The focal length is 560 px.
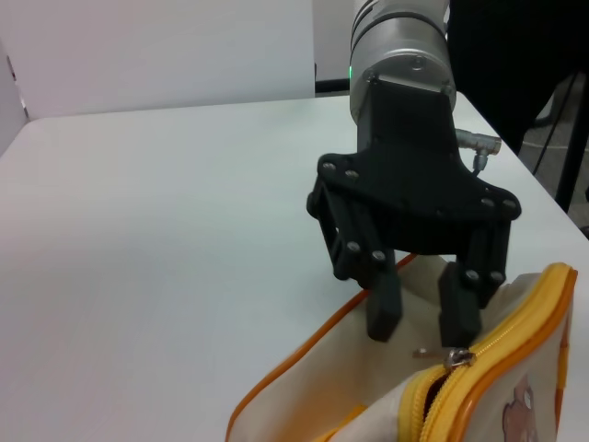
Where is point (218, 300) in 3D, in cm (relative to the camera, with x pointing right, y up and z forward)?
(-5.9, -6.5, 47.1)

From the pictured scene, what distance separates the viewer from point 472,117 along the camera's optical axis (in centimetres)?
72.0

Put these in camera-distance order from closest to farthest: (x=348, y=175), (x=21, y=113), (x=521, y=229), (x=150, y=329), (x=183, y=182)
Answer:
(x=348, y=175) < (x=150, y=329) < (x=521, y=229) < (x=183, y=182) < (x=21, y=113)

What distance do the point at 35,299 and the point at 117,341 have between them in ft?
0.32

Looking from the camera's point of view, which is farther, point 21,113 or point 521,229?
point 21,113

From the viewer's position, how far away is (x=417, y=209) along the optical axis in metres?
0.24

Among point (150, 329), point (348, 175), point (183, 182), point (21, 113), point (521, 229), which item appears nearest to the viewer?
point (348, 175)

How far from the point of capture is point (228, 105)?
0.79 meters

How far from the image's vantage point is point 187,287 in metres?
0.49

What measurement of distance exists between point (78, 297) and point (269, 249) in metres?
0.17

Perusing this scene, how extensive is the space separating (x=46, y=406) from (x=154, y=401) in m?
0.08

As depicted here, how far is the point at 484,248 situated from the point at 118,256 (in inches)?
14.79

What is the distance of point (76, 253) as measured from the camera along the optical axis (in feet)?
1.75

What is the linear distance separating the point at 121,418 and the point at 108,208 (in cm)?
27.0

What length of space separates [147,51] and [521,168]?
49.8 cm

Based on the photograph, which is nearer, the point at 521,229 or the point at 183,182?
the point at 521,229

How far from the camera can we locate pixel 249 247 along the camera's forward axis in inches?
20.73

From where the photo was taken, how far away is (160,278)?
0.50 meters

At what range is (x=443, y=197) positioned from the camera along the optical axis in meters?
0.25

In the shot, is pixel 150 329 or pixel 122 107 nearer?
pixel 150 329

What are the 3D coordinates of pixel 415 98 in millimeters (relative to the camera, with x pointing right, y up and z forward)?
(70, 70, 312)

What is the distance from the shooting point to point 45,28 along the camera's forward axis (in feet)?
2.41

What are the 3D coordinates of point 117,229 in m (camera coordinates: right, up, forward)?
(-0.171, -0.006, 0.563)
